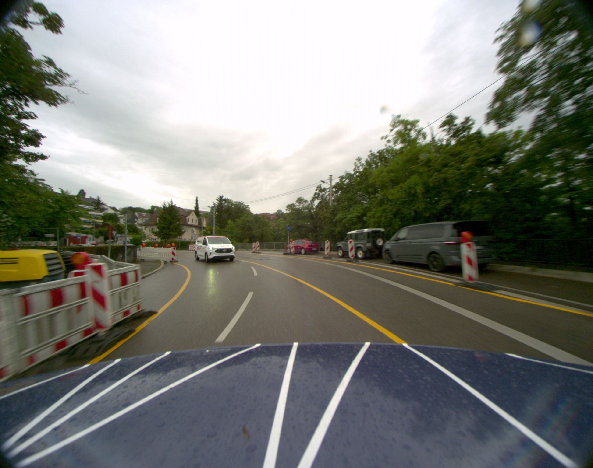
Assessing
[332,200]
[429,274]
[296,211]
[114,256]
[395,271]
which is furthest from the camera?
[296,211]

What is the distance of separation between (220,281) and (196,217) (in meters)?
64.0

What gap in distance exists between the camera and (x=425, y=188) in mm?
14017

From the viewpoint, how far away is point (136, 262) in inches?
589

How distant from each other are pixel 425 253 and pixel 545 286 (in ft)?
10.3

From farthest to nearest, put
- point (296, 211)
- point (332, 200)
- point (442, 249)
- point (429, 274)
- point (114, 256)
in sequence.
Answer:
point (296, 211), point (332, 200), point (114, 256), point (429, 274), point (442, 249)

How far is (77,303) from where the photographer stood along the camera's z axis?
3.26 m

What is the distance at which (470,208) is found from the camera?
991 cm

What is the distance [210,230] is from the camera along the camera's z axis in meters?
46.0

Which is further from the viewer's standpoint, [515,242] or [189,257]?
[189,257]

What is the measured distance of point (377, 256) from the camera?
47.1 feet

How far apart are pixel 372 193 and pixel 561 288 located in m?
17.7

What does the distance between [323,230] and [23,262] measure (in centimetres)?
2385

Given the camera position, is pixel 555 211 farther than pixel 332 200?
No

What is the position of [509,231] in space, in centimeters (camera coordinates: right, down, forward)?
(966, -12, 963)

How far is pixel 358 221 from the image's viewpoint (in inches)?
766

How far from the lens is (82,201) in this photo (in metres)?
7.89

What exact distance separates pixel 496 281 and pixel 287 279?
23.4ft

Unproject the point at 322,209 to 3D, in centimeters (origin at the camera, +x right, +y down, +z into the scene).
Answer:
(358, -332, 2901)

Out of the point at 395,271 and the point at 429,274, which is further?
the point at 395,271

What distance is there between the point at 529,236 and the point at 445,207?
3453 millimetres

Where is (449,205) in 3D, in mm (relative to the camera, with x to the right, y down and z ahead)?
(7957, -1494, 11125)

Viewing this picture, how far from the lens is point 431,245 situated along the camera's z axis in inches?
318
